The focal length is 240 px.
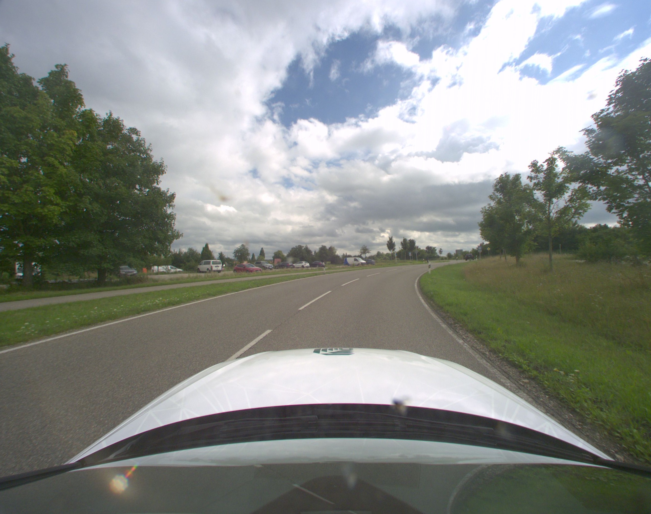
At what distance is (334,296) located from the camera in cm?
937

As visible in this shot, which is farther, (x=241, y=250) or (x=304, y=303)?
(x=241, y=250)

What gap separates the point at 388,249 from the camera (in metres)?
73.8

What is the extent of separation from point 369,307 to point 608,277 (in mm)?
8119

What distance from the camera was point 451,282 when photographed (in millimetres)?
13592

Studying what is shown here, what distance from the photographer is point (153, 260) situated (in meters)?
18.7

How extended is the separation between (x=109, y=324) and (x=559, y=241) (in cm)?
6758

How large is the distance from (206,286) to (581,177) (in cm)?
1722

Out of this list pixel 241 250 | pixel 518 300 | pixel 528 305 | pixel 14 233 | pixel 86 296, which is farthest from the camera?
pixel 241 250

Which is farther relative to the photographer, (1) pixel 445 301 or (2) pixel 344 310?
(1) pixel 445 301

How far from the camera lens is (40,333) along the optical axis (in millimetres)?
4663

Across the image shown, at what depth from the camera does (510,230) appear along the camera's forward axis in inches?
745

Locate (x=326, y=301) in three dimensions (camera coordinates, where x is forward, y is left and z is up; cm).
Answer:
(845, 12, -155)

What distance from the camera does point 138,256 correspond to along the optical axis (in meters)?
14.6

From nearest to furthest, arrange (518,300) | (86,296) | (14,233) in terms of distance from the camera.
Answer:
(518,300) → (86,296) → (14,233)

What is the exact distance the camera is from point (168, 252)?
16.5 meters

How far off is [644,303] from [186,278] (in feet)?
79.2

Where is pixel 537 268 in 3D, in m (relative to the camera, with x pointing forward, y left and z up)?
(13.50, -11.50, -0.73)

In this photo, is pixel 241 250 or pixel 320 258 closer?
pixel 241 250

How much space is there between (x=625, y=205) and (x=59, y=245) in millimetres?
23557

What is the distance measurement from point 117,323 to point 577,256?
26.2 metres

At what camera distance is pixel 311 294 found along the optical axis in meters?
9.95

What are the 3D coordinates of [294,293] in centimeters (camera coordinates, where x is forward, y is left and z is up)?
(1005, 144, -155)
